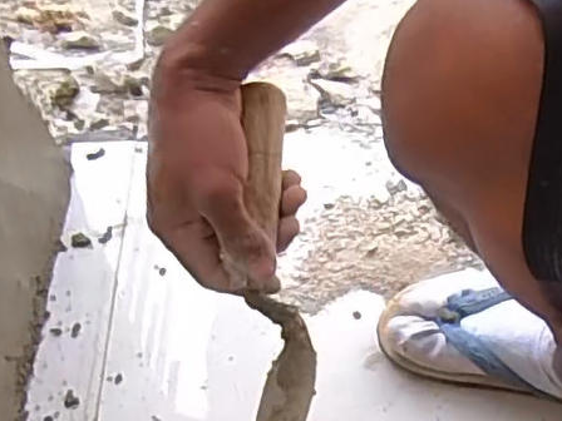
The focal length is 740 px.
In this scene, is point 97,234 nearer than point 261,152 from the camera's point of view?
No

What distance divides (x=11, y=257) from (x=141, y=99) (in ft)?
1.012

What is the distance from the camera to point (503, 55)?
0.244 meters

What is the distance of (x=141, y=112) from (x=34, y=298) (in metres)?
0.292

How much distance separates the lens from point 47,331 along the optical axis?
0.689m

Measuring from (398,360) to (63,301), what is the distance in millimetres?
310

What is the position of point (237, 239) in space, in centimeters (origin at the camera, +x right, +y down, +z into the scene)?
(-2.2, 1.7, 41.3)

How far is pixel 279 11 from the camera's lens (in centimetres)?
42.0

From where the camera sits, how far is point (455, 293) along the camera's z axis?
0.621m

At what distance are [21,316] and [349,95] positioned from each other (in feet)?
1.498

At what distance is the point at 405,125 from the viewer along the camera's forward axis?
293 mm

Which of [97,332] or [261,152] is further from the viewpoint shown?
[97,332]

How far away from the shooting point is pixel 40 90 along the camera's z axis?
3.062 feet

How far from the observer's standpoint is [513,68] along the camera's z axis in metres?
0.244

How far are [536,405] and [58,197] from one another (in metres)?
0.494

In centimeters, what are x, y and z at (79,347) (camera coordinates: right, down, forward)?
(-17.2, 12.2, 67.7)

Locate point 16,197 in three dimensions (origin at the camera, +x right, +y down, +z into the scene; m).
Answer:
(-0.222, -0.010, 0.682)

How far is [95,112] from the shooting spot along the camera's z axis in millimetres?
907

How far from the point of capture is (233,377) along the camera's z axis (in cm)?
64.7
